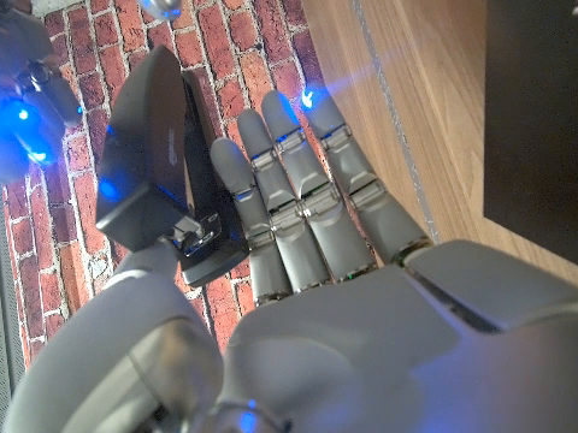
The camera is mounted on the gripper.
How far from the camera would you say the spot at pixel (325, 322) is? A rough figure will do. Roughly 7 centimeters.
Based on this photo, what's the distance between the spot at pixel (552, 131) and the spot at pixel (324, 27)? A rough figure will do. Roughly 51 centimeters.
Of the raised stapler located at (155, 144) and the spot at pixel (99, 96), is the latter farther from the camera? Yep.
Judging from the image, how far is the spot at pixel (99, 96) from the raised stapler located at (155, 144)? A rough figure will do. Roughly 74 centimeters.
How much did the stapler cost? I can't tell from the photo.
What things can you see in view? Robotic hand, black stapler, brick-patterned surface, wood-grain surface, dark panel
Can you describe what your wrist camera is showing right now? I see my grey robotic hand with its jointed fingers extended, next to a black stapler. Below them are a red brick-patterned surface and a wood-grain surface, with a dark panel at the right. Blue light glows in several places, including on part of another mechanical hand at the upper left.
